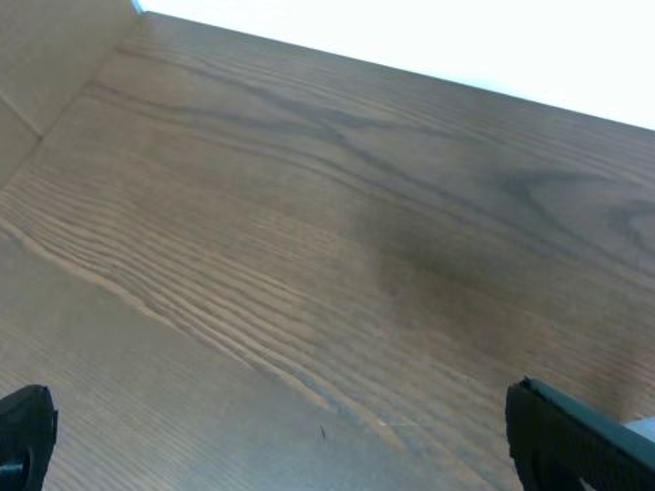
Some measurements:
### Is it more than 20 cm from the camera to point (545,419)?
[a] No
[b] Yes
[a] No

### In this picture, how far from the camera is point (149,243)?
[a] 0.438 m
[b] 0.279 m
[a] 0.438 m

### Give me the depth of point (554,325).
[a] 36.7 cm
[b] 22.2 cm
[a] 36.7 cm

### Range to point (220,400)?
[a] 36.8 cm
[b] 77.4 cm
[a] 36.8 cm

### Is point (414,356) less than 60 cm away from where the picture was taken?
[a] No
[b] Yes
[b] Yes

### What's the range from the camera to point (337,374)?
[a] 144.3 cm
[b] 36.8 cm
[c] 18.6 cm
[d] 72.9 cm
[b] 36.8 cm

